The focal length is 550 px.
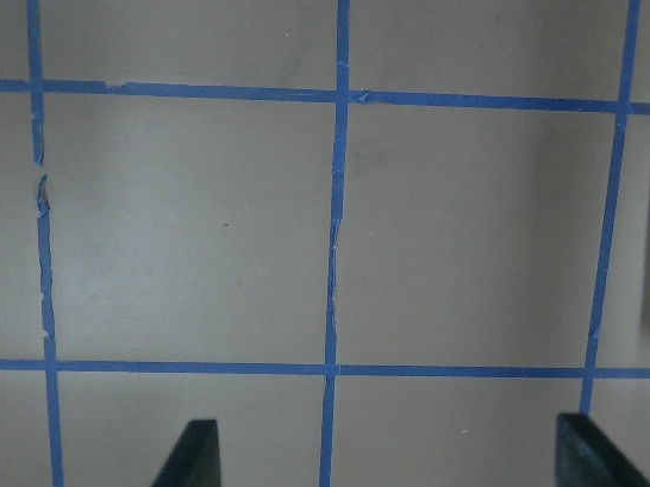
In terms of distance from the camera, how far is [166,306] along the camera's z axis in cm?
48.3

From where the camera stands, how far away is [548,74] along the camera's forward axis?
443 millimetres

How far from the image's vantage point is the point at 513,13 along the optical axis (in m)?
0.433

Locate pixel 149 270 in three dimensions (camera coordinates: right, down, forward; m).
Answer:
(-0.149, 0.023, 0.476)

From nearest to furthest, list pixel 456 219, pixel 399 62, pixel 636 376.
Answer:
pixel 399 62
pixel 456 219
pixel 636 376

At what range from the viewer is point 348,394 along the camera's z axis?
503mm

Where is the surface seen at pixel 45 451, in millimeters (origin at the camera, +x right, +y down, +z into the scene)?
(-252, 188, 513)

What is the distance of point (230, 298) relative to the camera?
0.482 meters

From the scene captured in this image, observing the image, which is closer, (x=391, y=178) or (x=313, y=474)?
(x=391, y=178)

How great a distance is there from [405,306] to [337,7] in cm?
25.6

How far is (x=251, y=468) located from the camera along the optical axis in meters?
0.518

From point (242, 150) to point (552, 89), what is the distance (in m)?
0.263

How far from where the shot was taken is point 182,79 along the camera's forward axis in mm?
442

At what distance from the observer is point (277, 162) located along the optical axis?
45.8 cm

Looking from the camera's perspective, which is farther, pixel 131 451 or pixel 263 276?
pixel 131 451

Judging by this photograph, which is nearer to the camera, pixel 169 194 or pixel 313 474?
pixel 169 194

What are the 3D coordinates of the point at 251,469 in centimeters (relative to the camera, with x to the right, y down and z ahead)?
(-6.7, 20.9, 51.9)

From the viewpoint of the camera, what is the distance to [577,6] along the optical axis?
432mm

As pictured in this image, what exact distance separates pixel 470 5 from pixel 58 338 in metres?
0.446

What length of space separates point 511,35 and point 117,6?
31.4cm

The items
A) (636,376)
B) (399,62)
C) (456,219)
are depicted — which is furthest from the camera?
(636,376)

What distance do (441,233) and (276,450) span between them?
24.9 centimetres

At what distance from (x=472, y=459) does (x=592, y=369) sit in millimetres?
139
